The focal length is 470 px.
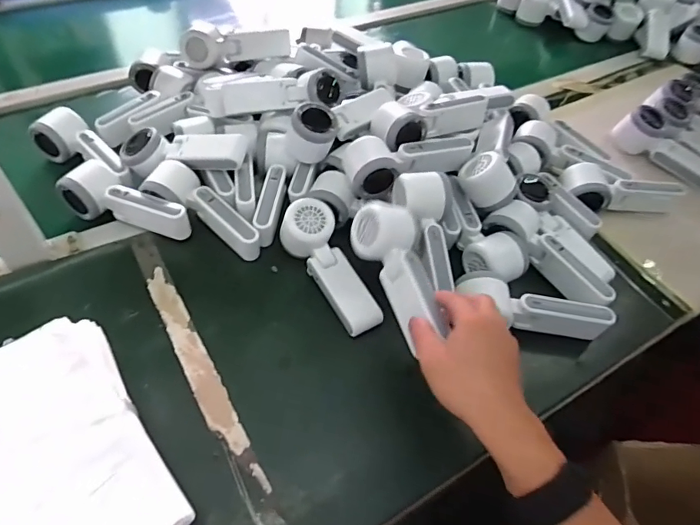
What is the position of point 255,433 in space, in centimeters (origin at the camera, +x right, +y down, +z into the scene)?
(-8.9, 16.0, 43.2)

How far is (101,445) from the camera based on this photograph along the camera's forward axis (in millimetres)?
362

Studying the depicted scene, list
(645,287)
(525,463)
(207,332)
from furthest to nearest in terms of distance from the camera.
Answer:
(645,287)
(207,332)
(525,463)

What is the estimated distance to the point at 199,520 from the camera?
389 mm

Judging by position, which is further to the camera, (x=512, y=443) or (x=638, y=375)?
(x=638, y=375)

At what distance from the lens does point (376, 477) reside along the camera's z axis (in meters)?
0.428

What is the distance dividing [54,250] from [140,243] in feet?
0.321

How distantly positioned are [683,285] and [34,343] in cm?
71.4

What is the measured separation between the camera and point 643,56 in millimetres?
933

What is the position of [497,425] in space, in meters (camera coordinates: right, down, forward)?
(0.114, 0.127, 0.370)

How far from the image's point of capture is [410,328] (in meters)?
0.442

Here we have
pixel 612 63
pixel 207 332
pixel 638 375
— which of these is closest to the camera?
pixel 207 332

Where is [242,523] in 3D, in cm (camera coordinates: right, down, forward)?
(-9.1, 21.8, 38.8)

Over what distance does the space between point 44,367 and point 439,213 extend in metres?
0.412

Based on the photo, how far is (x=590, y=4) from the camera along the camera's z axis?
37.17 inches

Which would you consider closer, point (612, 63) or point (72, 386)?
point (72, 386)

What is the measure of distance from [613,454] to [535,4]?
86.4 centimetres

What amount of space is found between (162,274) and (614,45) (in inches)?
39.50

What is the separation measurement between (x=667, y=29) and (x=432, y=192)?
0.756 m

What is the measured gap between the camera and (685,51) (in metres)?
0.950

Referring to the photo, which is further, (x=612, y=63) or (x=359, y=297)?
(x=612, y=63)

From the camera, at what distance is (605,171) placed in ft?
2.138

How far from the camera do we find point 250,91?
24.42 inches
